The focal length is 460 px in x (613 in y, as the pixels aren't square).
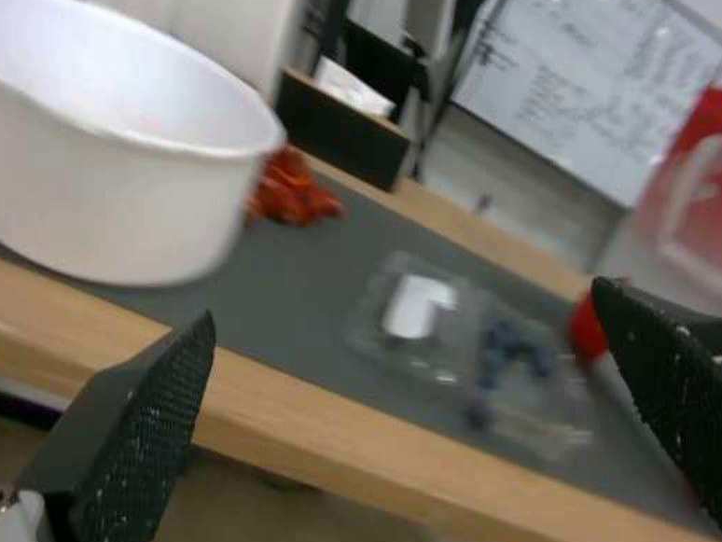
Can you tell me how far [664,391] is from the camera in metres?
0.091

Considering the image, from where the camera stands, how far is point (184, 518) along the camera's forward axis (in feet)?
3.538

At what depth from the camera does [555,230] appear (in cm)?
331.1

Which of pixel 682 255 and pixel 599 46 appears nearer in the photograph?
pixel 682 255

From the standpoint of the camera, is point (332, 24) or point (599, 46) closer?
point (332, 24)

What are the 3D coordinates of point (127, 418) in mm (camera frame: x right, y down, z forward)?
(-41, 20, 80)

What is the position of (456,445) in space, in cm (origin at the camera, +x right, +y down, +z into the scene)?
(7.4, 10.1, 35.1)

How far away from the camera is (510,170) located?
10.250ft

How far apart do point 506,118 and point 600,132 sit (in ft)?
1.971

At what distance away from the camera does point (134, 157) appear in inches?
10.13

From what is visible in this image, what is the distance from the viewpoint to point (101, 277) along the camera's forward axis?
0.295 meters

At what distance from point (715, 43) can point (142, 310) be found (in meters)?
3.350

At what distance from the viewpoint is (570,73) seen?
8.586ft

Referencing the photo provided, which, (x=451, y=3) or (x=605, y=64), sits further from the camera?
(x=605, y=64)

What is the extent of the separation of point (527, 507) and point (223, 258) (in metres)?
0.284

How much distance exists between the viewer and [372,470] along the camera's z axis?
0.291m

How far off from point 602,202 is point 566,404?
3.204m

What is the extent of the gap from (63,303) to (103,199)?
0.185ft

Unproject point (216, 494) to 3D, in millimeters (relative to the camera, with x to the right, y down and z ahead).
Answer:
(-367, 429, 1157)

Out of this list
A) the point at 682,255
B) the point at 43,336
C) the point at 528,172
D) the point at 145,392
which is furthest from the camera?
the point at 528,172

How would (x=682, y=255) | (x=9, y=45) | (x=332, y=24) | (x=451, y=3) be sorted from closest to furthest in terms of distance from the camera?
(x=9, y=45), (x=682, y=255), (x=332, y=24), (x=451, y=3)

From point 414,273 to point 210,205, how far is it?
0.945ft

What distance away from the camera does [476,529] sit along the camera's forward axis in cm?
31.0
